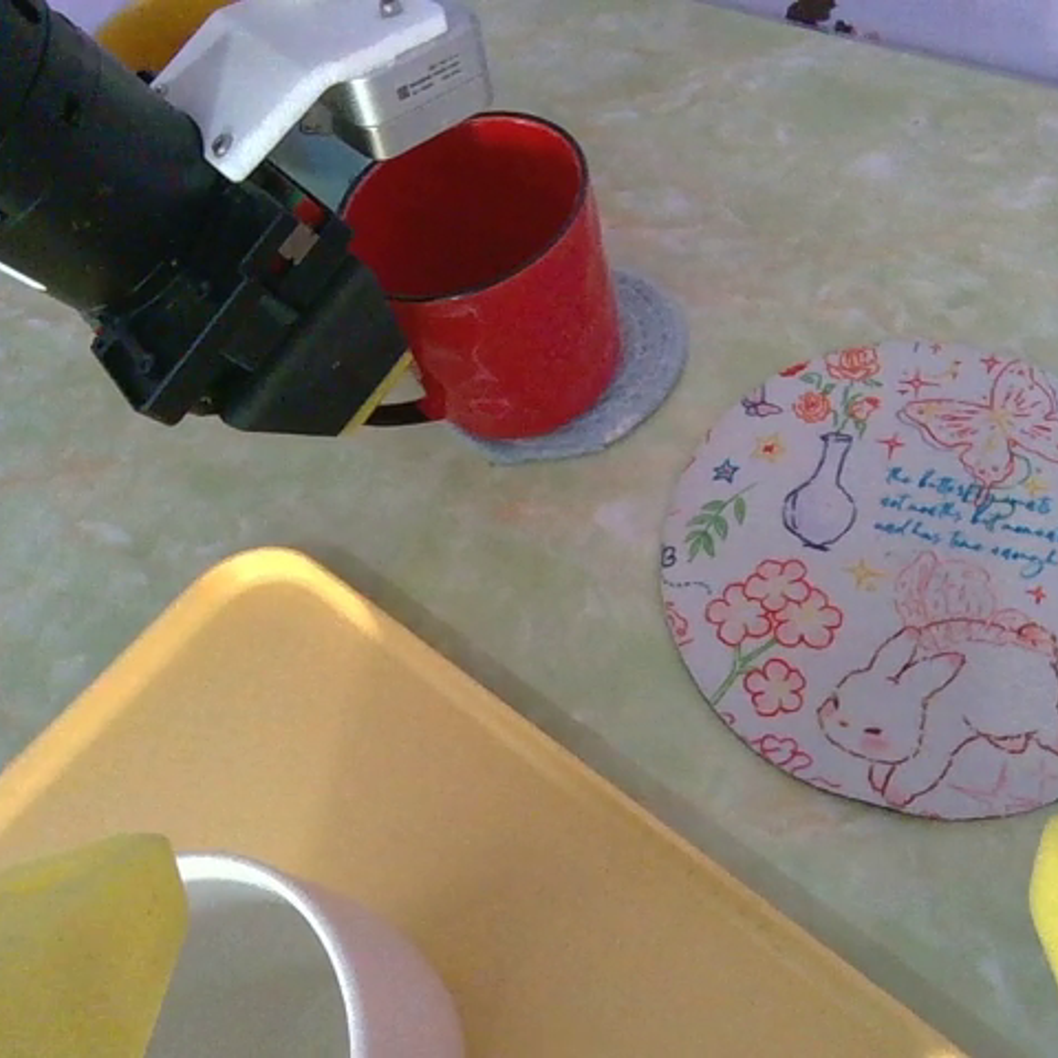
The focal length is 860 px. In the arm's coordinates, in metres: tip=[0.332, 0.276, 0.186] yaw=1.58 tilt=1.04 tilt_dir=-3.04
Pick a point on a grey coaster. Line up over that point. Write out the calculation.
Grey coaster: pixel (640, 364)
Going straight down, the gripper lands at: (708, 1012)
Gap right in the picture ≈ -0.005 m
Gap up in the picture ≈ 0.232 m
Picture right, in the arm's axes = (cos(yaw), sin(yaw)) = (cos(1.58), sin(1.58)) = (-0.009, 1.000)
Picture up, in the arm's axes = (-sin(yaw), cos(yaw)) = (-1.000, -0.009)
Move = gap right × picture right + gap up × picture up = -0.005 × (-0.009, 1.000) + 0.232 × (-1.000, -0.009) = (-0.232, -0.007) m
Goal = tip + move = (0.332, 0.276) + (-0.232, -0.007) = (0.100, 0.269) m
Distance to move = √((-0.232)² + (-0.007)²) = 0.232 m
Lined up before the move (within 0.02 m)? 0.232 ≥ 0.02, so no
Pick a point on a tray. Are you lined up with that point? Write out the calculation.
Tray: pixel (430, 774)
Going straight down, the gripper lands at: (708, 1012)
Gap right in the picture ≈ -0.082 m
Gap up in the picture ≈ 0.070 m
Picture right, in the arm's axes = (cos(yaw), sin(yaw)) = (cos(1.58), sin(1.58)) = (-0.009, 1.000)
Picture up, in the arm's axes = (-sin(yaw), cos(yaw)) = (-1.000, -0.009)
Move = gap right × picture right + gap up × picture up = -0.082 × (-0.009, 1.000) + 0.070 × (-1.000, -0.009) = (-0.069, -0.083) m
Goal = tip + move = (0.332, 0.276) + (-0.069, -0.083) = (0.263, 0.193) m
Distance to move = √((-0.069)² + (-0.083)²) = 0.108 m
Lined up (within 0.02 m)? 0.108 ≥ 0.02, so no
